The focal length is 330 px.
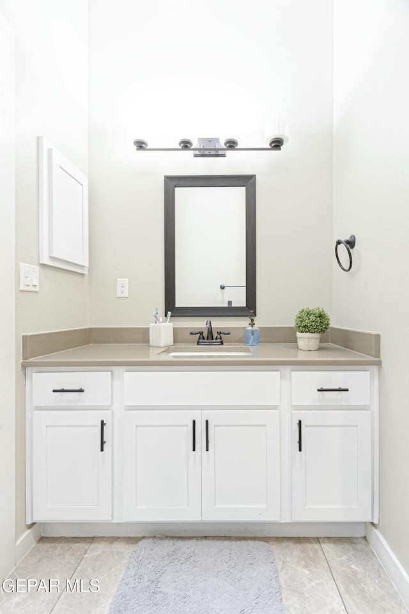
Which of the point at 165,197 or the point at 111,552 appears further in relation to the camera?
the point at 165,197

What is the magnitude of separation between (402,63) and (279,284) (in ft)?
3.62

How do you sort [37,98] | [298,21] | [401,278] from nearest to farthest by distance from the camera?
[401,278] → [37,98] → [298,21]

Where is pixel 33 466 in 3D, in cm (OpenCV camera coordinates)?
(-71, 67, 139)

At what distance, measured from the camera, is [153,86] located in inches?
77.1

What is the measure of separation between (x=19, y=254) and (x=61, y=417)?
698 millimetres

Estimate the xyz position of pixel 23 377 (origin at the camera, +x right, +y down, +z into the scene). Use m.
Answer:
(-0.76, 0.30, 1.39)

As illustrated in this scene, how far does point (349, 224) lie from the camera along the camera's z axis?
1.73 metres

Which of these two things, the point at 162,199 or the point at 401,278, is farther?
the point at 162,199

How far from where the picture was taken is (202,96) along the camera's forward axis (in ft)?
6.41

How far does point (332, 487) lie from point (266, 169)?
167cm

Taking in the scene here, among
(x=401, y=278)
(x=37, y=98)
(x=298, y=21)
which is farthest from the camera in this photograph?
(x=298, y=21)

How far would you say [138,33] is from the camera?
1953mm

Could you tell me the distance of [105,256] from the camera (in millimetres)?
1987

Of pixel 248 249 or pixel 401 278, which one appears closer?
pixel 401 278

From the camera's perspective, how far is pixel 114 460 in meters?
1.40

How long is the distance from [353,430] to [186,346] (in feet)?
3.02

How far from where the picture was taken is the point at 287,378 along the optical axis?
4.67 ft

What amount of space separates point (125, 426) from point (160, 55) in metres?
2.06

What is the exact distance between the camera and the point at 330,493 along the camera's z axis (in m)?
1.40

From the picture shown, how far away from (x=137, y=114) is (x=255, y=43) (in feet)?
2.64

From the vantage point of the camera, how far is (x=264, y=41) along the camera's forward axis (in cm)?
195

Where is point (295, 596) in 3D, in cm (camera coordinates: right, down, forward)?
(32, 103, 118)
